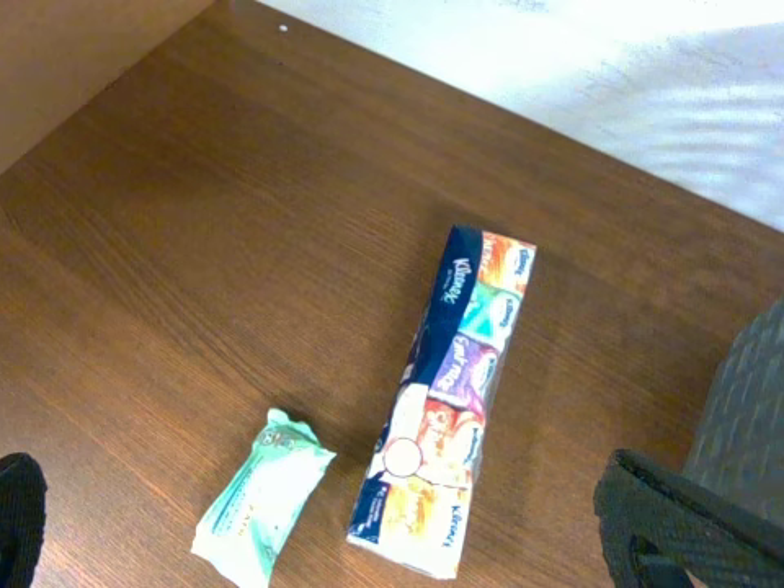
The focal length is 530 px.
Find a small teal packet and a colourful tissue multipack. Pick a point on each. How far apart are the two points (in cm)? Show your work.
Small teal packet: pixel (247, 523), depth ≈ 36.1 cm
Colourful tissue multipack: pixel (417, 487), depth ≈ 35.7 cm
Difference across the image ≈ 11.8 cm
Depth difference = 36.1 − 35.7 = 0.4 cm
Straight-line distance = √(difference across the image² + depth difference²) = √(11.8² + 0.4²) = 11.8 cm
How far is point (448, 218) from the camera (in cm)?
53.0
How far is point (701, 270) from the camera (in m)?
0.499
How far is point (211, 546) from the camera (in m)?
0.364
